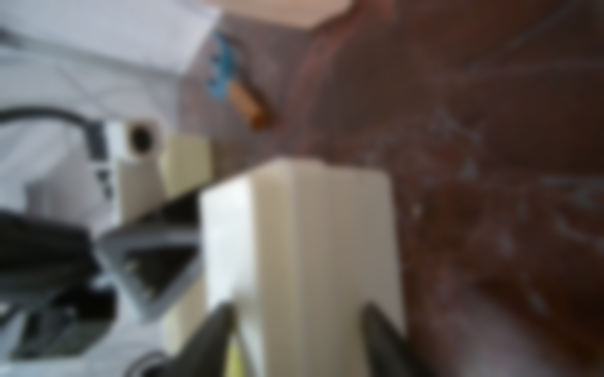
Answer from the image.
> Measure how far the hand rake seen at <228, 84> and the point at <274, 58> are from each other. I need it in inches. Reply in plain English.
The vector from the hand rake seen at <228, 84> to the point at <274, 58> has a length of 2.9 in.
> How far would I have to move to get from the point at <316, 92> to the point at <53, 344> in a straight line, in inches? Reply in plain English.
The point at <316, 92> and the point at <53, 344> sit about 13.1 in from each other.
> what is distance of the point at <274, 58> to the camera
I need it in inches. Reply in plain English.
From the viewpoint of this photo, the point at <274, 58> is 8.6 in away.
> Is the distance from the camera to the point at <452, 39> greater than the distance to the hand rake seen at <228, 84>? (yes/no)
no
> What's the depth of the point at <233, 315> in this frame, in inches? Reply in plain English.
The z-distance from the camera to the point at <233, 315> is 3.4 in.
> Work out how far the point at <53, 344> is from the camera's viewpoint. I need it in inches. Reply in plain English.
By my estimate, the point at <53, 344> is 8.1 in from the camera.
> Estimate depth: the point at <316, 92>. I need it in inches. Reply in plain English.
The distance between the lens and the point at <316, 92> is 6.7 in.
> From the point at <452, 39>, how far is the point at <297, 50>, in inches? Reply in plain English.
The straight-line distance between the point at <452, 39> and the point at <297, 50> is 4.9 in.
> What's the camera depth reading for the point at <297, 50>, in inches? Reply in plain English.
The camera sees the point at <297, 50> at a depth of 7.4 in.
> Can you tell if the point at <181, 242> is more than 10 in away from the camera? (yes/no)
no
